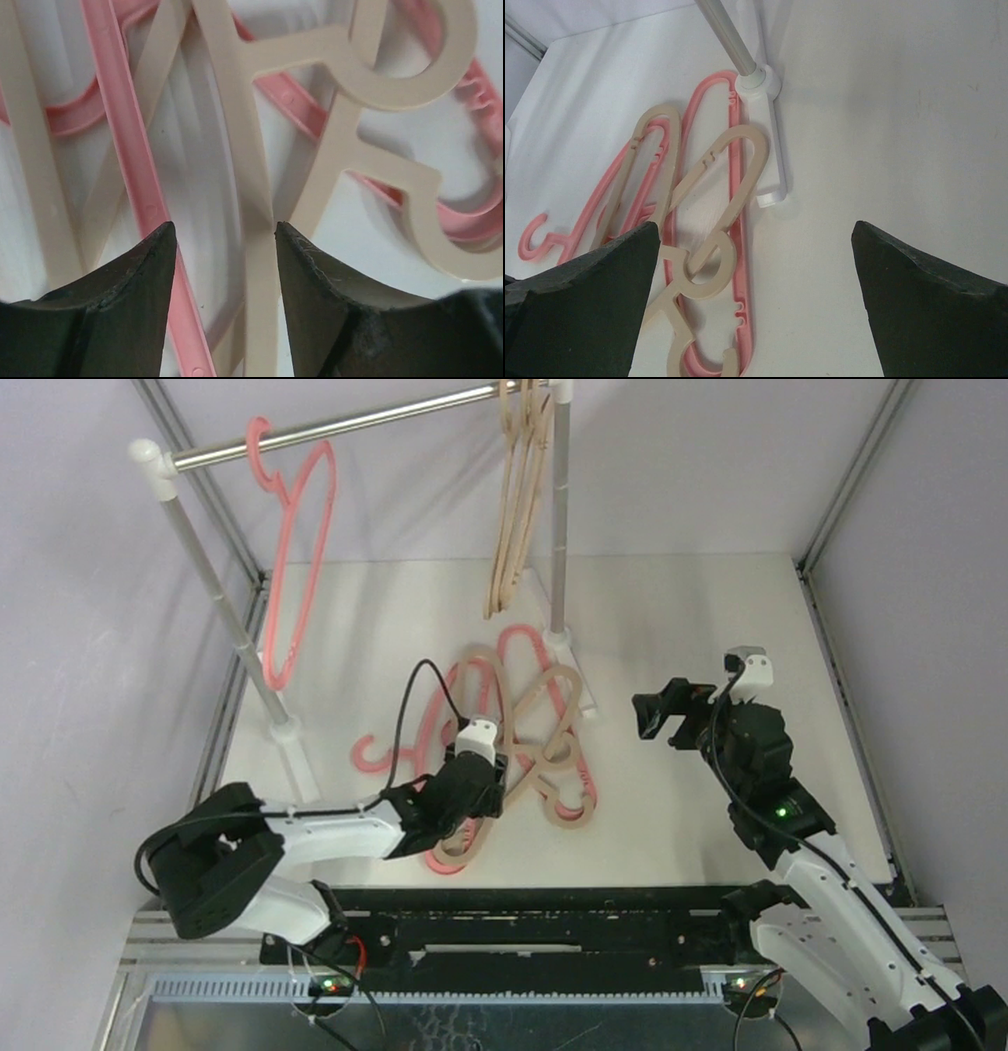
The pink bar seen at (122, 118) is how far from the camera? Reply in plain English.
About 16.3 cm.
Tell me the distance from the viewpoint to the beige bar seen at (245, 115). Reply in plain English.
Somewhere near 17.0 cm.
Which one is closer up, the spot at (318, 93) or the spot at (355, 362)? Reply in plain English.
The spot at (355, 362) is nearer the lens.
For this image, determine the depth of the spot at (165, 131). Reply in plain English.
I'd say 17.3 cm.
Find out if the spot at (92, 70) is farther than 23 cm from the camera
No.
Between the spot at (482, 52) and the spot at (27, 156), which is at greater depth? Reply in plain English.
The spot at (482, 52) is farther.
